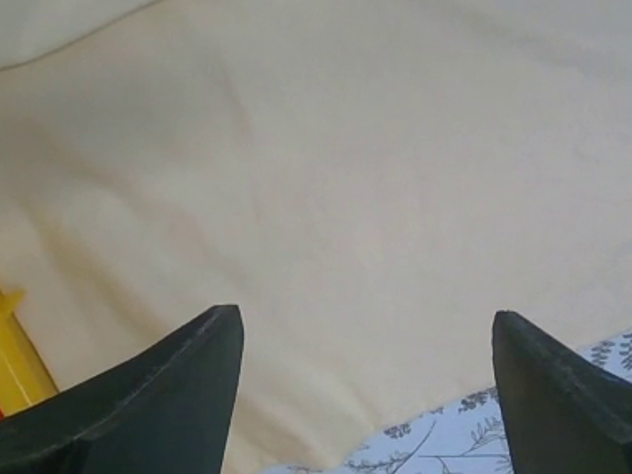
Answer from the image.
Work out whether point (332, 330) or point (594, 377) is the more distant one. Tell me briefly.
In this photo, of point (332, 330) and point (594, 377), the more distant one is point (332, 330).
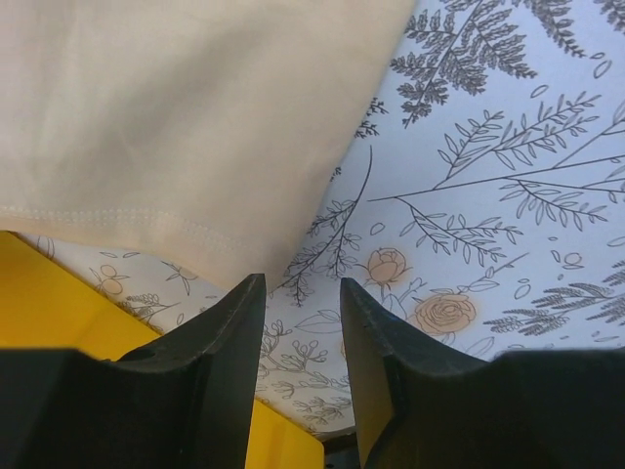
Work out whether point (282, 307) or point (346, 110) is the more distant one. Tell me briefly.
In this photo, of point (282, 307) and point (346, 110), the more distant one is point (282, 307).
